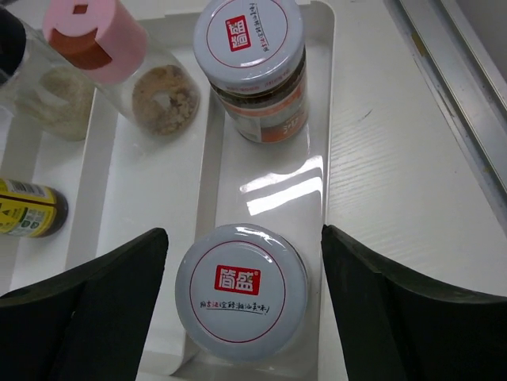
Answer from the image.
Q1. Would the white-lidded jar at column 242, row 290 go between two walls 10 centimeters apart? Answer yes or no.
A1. Yes

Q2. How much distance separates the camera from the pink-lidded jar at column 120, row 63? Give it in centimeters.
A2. Close to 18 centimeters.

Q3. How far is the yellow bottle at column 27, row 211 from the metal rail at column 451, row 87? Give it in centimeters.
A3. Looks like 34 centimeters.

